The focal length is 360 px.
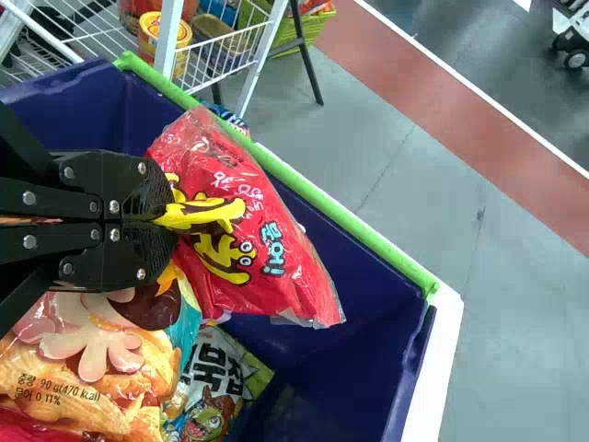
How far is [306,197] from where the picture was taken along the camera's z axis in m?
0.345

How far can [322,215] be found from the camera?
1.135 ft
